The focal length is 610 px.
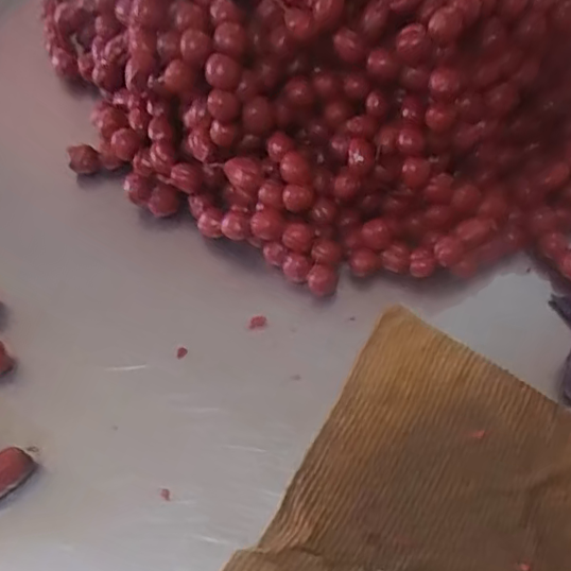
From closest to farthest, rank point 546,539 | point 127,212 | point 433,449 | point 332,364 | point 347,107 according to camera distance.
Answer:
point 546,539 → point 433,449 → point 332,364 → point 347,107 → point 127,212

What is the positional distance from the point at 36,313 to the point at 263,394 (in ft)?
0.95

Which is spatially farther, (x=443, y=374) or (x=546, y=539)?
(x=443, y=374)

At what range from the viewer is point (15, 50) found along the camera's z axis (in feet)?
3.46

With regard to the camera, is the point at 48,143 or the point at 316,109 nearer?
the point at 316,109

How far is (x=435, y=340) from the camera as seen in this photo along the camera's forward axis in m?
0.68

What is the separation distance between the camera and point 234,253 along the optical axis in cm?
80.1

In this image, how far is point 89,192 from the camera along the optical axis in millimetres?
867

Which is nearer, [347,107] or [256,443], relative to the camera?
[256,443]

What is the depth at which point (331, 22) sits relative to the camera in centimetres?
72.1

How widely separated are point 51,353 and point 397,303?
40.2 cm

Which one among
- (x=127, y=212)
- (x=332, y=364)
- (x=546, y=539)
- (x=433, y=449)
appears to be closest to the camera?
(x=546, y=539)

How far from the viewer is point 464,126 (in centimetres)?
70.7

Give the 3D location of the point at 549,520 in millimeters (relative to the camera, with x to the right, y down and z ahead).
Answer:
(264, 233, 559)

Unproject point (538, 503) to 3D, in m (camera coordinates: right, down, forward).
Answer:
(0.256, 0.219, 0.570)

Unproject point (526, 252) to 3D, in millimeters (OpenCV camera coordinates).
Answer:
(296, -41, 737)

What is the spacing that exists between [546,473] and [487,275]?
253mm

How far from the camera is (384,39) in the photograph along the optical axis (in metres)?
0.71

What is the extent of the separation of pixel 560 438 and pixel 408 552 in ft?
0.68

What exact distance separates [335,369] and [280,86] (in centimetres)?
36.3

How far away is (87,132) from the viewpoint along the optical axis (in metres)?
0.91

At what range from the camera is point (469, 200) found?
717mm

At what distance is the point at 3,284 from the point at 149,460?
1.008 ft
